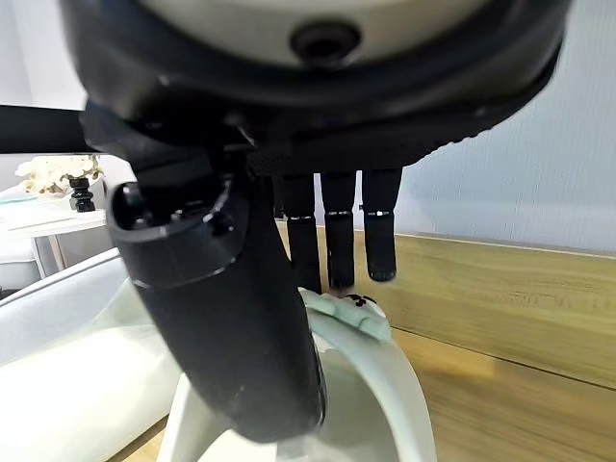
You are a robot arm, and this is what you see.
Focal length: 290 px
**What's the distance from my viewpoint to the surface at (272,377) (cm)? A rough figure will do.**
7

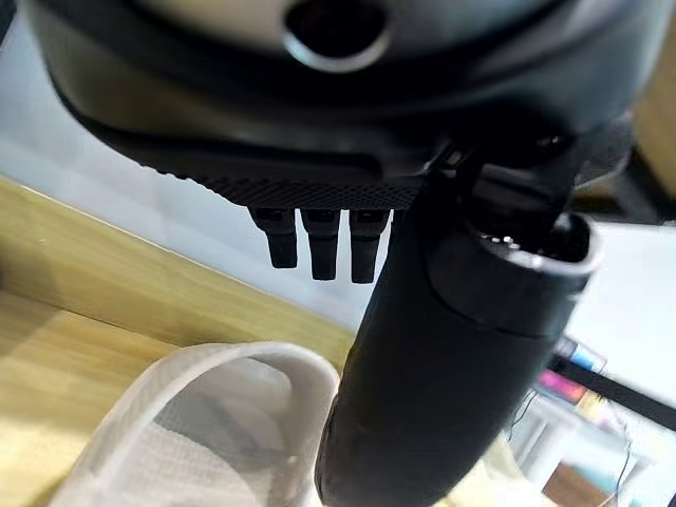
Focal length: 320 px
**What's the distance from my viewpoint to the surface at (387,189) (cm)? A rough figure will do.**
7

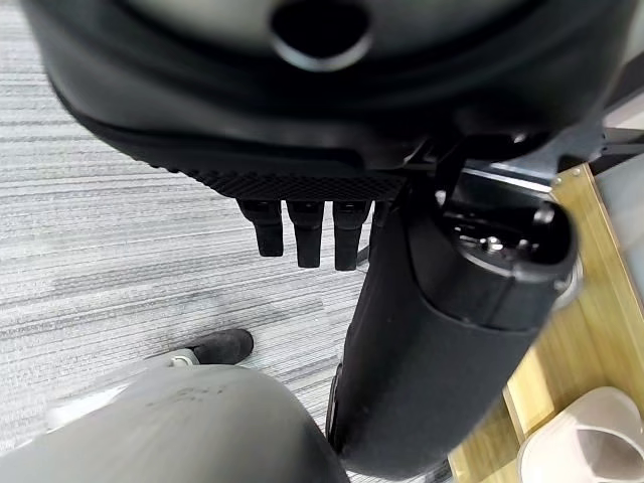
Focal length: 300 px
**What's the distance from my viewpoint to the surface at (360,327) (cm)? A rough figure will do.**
7

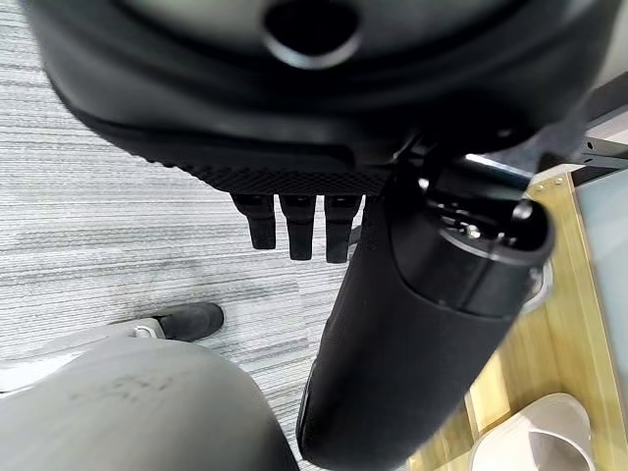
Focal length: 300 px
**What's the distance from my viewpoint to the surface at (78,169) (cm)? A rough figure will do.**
48

